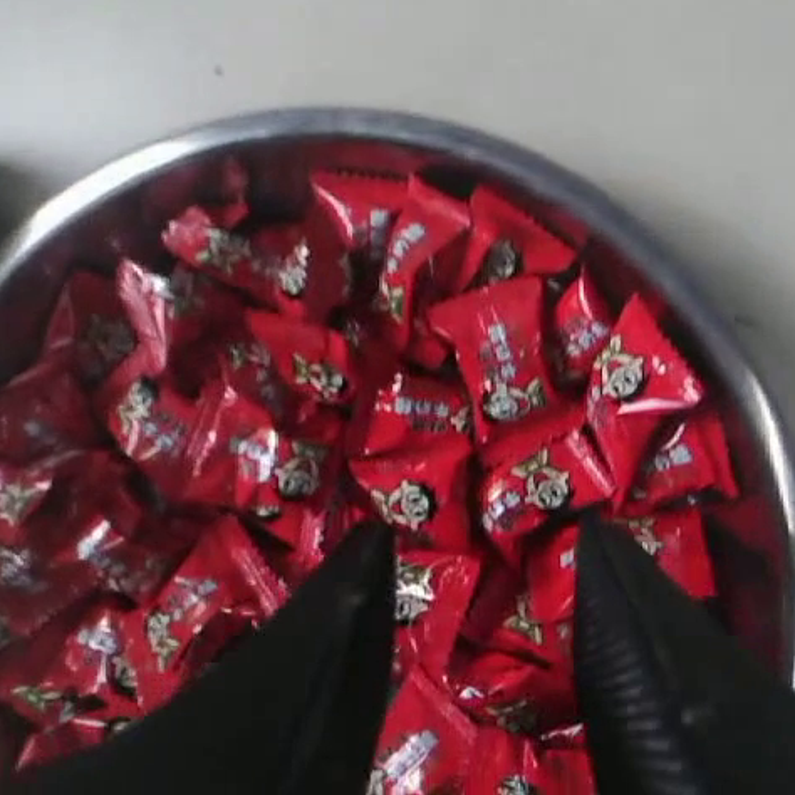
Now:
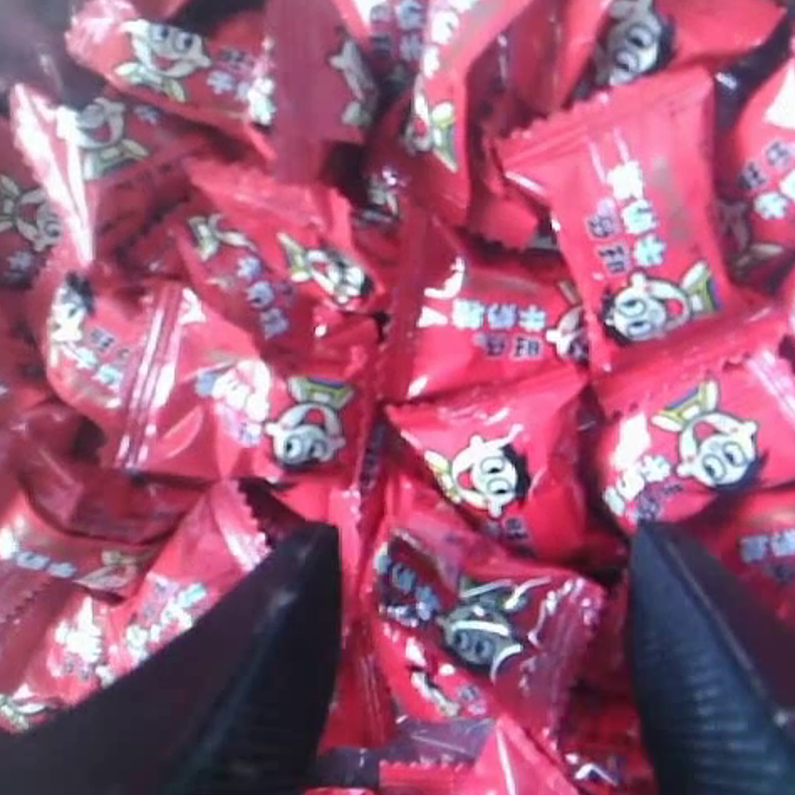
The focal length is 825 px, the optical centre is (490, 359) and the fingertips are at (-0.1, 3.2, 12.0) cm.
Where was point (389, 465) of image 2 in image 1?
[347, 501]
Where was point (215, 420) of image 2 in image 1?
[237, 468]
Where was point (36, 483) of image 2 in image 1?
[110, 509]
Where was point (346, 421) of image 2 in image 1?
[322, 470]
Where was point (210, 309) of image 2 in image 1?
[242, 398]
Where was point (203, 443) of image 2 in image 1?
[227, 483]
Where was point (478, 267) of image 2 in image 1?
[411, 378]
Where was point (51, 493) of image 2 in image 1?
[119, 516]
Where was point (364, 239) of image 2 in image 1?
[347, 358]
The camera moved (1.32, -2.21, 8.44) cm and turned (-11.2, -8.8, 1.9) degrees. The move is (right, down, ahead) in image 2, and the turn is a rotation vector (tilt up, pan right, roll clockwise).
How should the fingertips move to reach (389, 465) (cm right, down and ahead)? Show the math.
In image 1: (347, 501)
Lens distortion: small
Without the rotation = (347, 501) rotated by (11.2, 8.8, -1.9) degrees = (479, 340)
Disparity in y = 340 - 465 = -125 px
Pixels from centre = 340 - 359 = -19 px
Depth = (focal length · move down - pixels from centre · move ahead) / disparity = (825 · (-2.21) - (-19) · 8.44) / (-125) = (-1823.25 - (-160.36)) / (-125) = -1662.89 / (-125) = 13.3 cm
Right of the camera = (x - centre x) · depth / focal length = (389 - 490) · 13.3 / 825 = -1.6 cm
Down from the camera = (y - centre y) · depth / focal length = (465 - 359) · 13.3 / 825 = 1.7 cm
From the fingertips = (right, down, depth) - fingertips = (-1.6, 1.7, 13.3) - (-0.1, 3.2, 12.0) = (-1.5, -1.5, 1.3) cm
Is that point where the fingertips would close? no
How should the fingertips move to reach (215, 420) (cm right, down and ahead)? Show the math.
In image 1: (237, 468)
Lens distortion: small
Without the rotation = (237, 468) rotated by (11.2, 8.8, -1.9) degrees = (373, 311)
Disparity in x = 373 - 215 = 158 px
Pixels from centre = 373 - 490 = -117 px
Depth = (focal length · move right - pixels from centre · move ahead) / disparity = (825 · 1.32 - (-117) · 8.44) / 158 = (1089 - (-987.48)) / 158 = 2076.48 / 158 = 13.1 cm
Right of the camera = (x - centre x) · depth / focal length = (215 - 490) · 13.1 / 825 = -4.4 cm
Down from the camera = (y - centre y) · depth / focal length = (420 - 359) · 13.1 / 825 = 1.0 cm
From the fingertips = (right, down, depth) - fingertips = (-4.4, 1.0, 13.1) - (-0.1, 3.2, 12.0) = (-4.3, -2.2, 1.1) cm
Is that point where the fingertips would close? no
